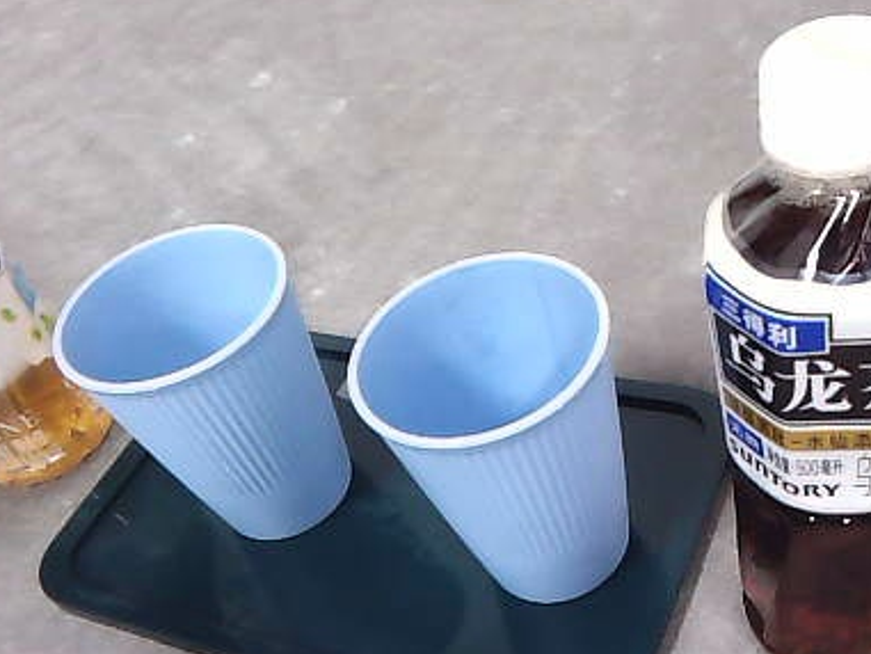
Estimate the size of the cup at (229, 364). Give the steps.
Physical span ≈ 11.9 cm
Edge pixels: (116, 258), (348, 475)
Span in pixels = √((348 − 116)² + (475 − 258)²) = 318 px
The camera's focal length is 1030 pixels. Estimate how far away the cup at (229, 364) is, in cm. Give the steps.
Distance = focal length × physical span ÷ span in pixels = 1030 × 11.9 ÷ 318 = 38.5 cm
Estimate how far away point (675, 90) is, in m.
0.582
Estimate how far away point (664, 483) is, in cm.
40.3
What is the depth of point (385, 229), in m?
0.550
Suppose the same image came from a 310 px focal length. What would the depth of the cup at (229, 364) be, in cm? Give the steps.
Distance = focal length × physical span ÷ span in pixels = 310 × 11.9 ÷ 318 = 11.6 cm
